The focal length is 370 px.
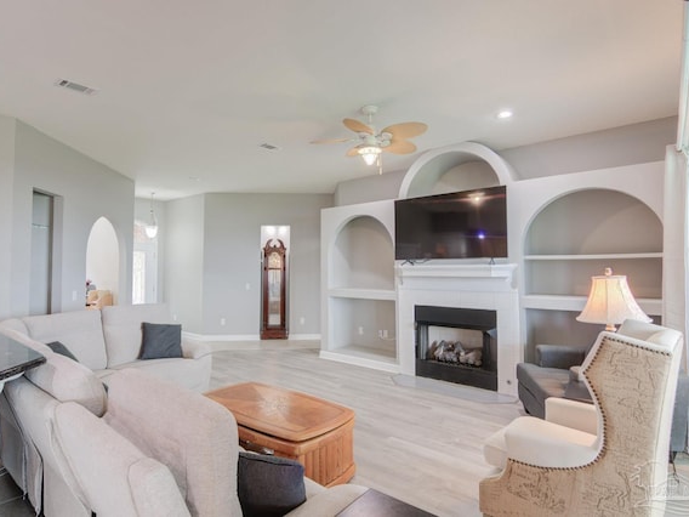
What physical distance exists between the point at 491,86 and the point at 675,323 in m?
2.45

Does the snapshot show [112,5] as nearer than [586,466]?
No

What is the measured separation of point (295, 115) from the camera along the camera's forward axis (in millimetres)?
3715

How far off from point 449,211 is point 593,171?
59.3 inches

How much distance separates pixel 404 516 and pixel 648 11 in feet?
9.86

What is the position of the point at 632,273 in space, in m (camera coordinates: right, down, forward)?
(3.03, 0.16, 4.03)

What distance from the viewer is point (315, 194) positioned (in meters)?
7.69

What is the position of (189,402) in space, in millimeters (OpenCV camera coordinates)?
(-487, 452, 1163)

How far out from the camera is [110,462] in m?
1.03

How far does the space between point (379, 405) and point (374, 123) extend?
2942 mm

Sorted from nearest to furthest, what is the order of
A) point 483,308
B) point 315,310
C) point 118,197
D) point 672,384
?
point 672,384 < point 483,308 < point 118,197 < point 315,310

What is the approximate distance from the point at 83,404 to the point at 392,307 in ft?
16.2

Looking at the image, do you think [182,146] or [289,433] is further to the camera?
[182,146]

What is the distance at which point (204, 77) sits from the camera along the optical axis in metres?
2.96

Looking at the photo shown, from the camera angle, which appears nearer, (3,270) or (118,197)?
(3,270)

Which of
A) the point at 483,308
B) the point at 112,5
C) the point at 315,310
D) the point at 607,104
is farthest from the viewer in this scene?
the point at 315,310

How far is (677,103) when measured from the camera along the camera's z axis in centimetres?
352

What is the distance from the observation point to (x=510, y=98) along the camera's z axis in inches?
135

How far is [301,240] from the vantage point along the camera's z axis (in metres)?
7.65

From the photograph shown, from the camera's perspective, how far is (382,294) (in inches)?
219

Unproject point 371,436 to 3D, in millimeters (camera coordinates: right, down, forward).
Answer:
(229, 1513, 3193)

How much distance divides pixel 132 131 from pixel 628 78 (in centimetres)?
481

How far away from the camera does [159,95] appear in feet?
10.7
